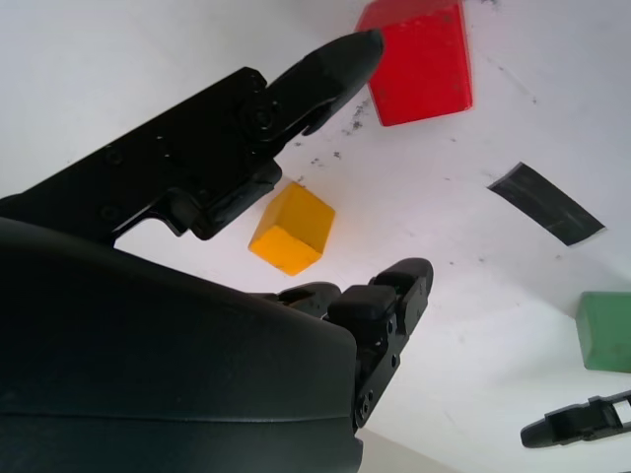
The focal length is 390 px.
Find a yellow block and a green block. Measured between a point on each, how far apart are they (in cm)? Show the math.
Yellow block: at (290, 236), depth ≈ 29.5 cm
Green block: at (603, 317), depth ≈ 31.0 cm
Gap across the image ≈ 26.0 cm
Depth gap = 31.0 - 29.5 = 1.5 cm
Total distance = √(gap across the image² + depth gap²) = √(26.0² + 1.5²) = 26.0 cm
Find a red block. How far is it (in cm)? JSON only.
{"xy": [421, 79], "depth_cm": 18.4}
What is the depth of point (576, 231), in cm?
28.7
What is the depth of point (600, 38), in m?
0.197
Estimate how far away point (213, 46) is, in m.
0.248
